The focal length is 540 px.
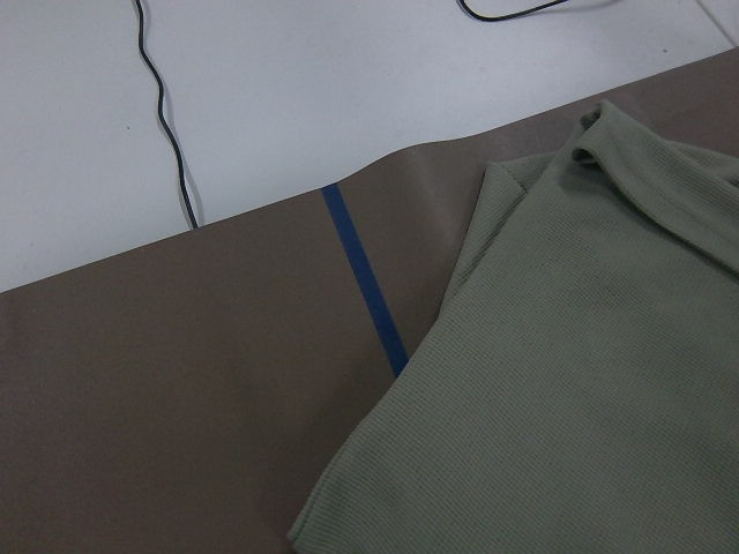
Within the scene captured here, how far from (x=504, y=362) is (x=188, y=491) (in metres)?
0.170

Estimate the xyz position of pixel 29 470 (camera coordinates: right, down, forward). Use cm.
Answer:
(-17.0, 9.5, 26.7)

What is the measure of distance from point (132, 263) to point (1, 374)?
0.289ft

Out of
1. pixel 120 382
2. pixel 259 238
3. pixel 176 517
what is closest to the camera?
pixel 176 517

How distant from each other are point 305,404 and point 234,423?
0.037 metres

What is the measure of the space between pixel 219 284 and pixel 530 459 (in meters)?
0.188

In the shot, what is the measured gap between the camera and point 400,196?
0.319 m

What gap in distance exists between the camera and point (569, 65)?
0.487 meters

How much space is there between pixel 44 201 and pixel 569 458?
0.437 m

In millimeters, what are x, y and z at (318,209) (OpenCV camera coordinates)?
(-31, -42, 317)

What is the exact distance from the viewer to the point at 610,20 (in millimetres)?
507

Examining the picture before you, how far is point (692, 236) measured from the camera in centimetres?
30.4

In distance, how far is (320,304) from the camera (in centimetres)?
29.5

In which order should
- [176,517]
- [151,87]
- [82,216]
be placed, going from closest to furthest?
[176,517] < [82,216] < [151,87]

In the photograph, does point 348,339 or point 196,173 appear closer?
point 348,339

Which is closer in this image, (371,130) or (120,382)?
(120,382)

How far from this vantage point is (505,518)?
0.829 ft

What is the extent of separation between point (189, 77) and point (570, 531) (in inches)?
18.34

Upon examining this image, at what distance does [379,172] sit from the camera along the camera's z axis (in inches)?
12.78

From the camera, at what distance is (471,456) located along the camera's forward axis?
0.864ft

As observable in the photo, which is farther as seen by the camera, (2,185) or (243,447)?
(2,185)

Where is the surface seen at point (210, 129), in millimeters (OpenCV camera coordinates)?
(-139, -131, 469)

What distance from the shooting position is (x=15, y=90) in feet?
1.610
